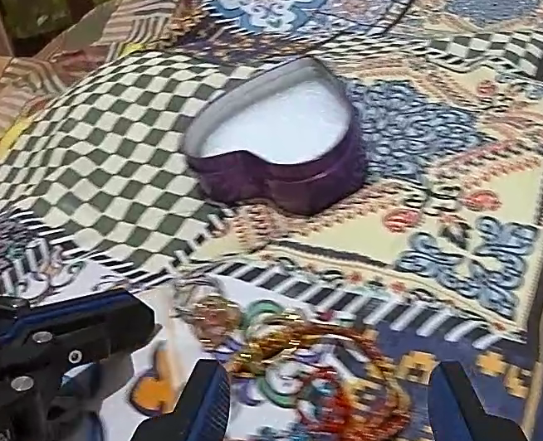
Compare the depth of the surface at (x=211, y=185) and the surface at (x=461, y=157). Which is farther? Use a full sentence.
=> Looking at the surface at (x=211, y=185) and the surface at (x=461, y=157), the one further back is the surface at (x=211, y=185).
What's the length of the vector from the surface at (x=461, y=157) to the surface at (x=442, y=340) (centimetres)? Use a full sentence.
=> distance from the surface at (x=461, y=157) to the surface at (x=442, y=340) is roughly 10.7 cm
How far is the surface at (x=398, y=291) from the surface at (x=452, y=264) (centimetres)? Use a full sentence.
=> The vector from the surface at (x=398, y=291) to the surface at (x=452, y=264) has a length of 2.9 cm.
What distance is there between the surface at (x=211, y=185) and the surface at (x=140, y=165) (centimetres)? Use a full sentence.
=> The surface at (x=211, y=185) and the surface at (x=140, y=165) are 7.0 cm apart.
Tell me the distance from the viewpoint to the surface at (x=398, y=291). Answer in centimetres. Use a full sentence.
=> From the viewpoint of this photo, the surface at (x=398, y=291) is 18.5 cm away.
